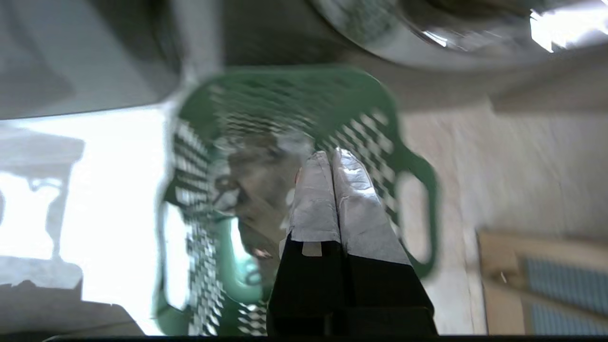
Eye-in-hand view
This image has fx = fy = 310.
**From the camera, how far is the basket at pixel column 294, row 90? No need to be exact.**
Approx. 402 millimeters

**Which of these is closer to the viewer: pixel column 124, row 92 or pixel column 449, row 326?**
Pixel column 124, row 92

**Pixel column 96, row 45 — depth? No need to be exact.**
Approx. 339 millimeters

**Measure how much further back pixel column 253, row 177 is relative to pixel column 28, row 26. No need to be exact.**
Approx. 303 millimeters

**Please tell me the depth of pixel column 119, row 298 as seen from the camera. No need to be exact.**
Approx. 558 millimeters

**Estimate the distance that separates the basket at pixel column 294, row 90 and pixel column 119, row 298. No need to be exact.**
Approx. 498 millimeters

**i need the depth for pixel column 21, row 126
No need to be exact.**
Approx. 528 millimeters

